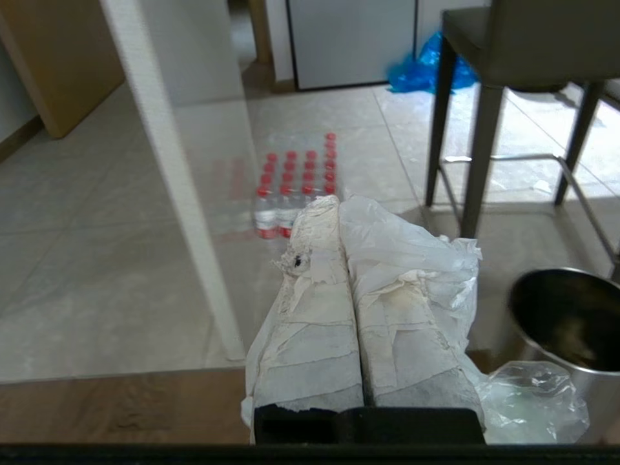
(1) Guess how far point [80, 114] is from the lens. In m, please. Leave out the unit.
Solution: 2.31
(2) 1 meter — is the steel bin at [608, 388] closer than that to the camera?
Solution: Yes
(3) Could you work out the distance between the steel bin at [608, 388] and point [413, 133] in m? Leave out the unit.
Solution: 1.42
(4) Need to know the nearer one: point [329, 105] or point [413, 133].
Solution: point [413, 133]
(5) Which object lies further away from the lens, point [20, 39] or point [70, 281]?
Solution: point [20, 39]
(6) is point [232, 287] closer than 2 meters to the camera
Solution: Yes
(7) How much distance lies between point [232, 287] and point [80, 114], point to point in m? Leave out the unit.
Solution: 1.98
